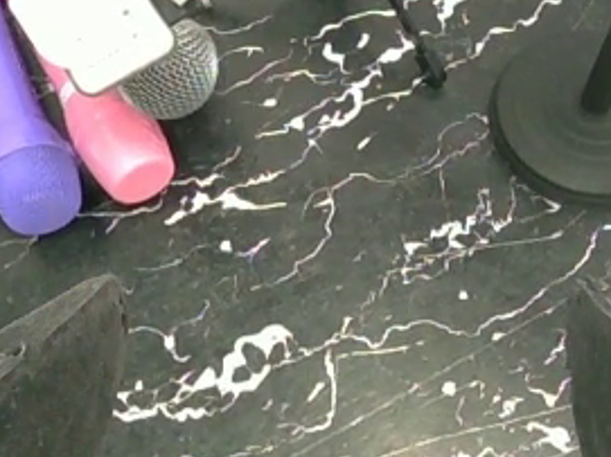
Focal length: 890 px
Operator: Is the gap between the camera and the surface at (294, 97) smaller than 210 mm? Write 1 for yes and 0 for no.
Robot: 0
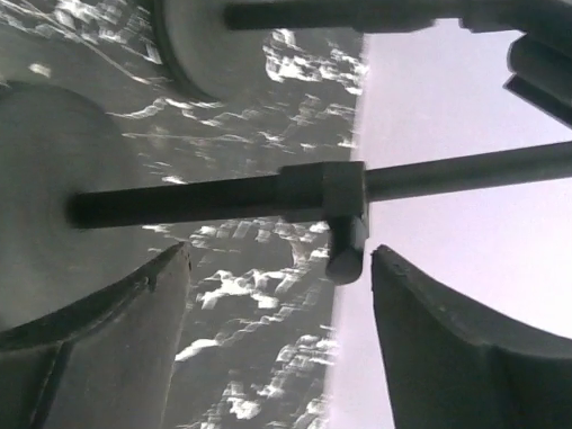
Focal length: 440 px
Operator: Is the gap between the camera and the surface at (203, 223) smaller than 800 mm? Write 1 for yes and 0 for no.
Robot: 1
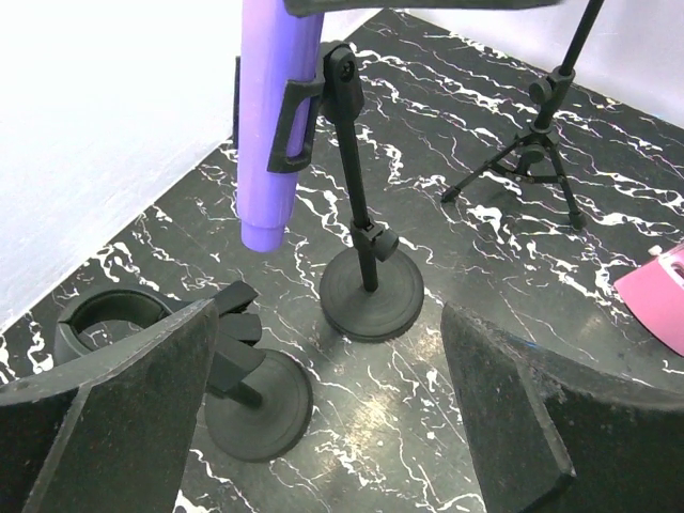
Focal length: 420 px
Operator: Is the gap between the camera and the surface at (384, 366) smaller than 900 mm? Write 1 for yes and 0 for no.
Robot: 1
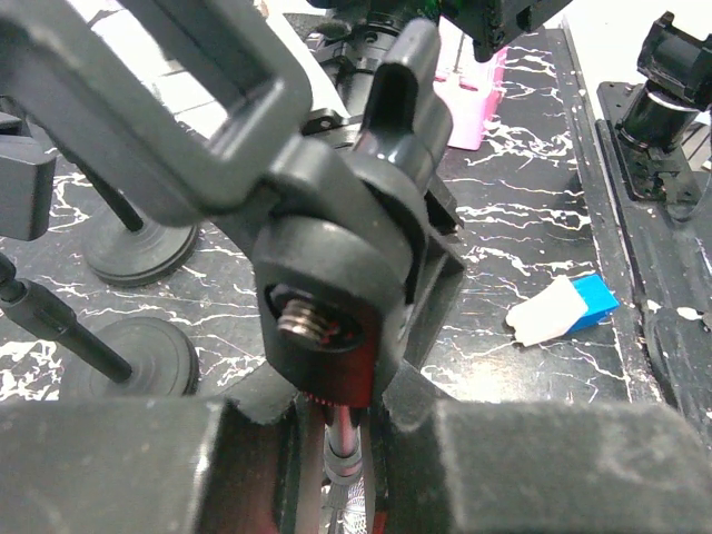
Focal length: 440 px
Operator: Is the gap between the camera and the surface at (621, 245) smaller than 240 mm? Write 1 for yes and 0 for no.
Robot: 0
